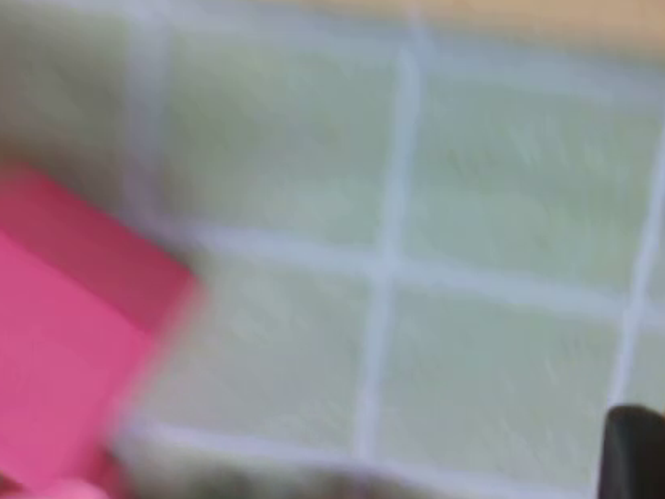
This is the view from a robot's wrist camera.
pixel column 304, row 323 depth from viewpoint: 20.4 centimeters.
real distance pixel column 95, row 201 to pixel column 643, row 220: 11.0 centimeters.
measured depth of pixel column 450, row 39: 18.6 centimeters.
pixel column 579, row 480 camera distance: 20.8 centimeters.
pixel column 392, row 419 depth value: 20.7 centimeters.
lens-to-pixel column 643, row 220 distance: 19.2 centimeters.
